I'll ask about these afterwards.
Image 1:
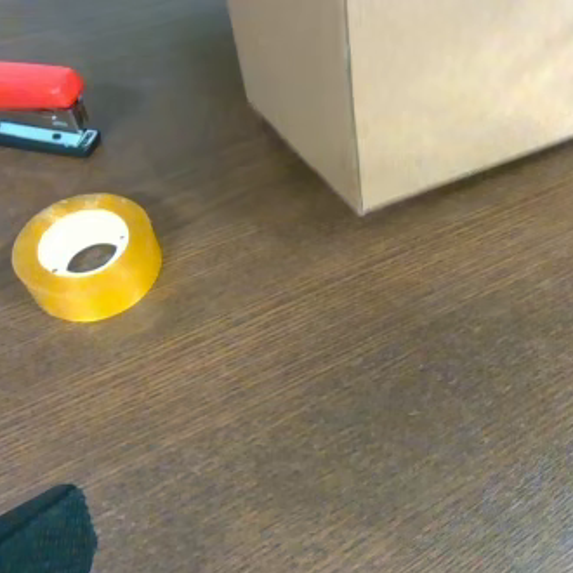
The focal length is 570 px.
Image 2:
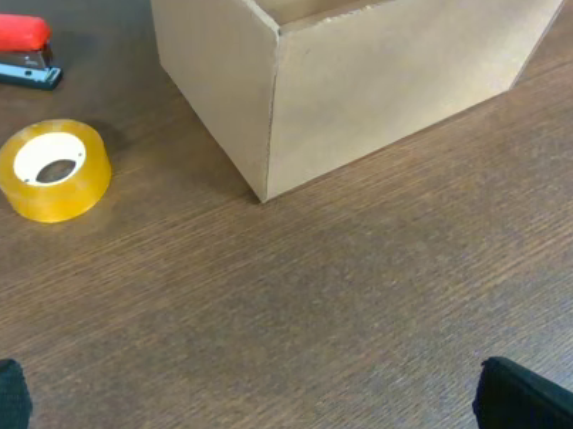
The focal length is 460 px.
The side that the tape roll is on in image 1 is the left.
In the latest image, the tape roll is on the left.
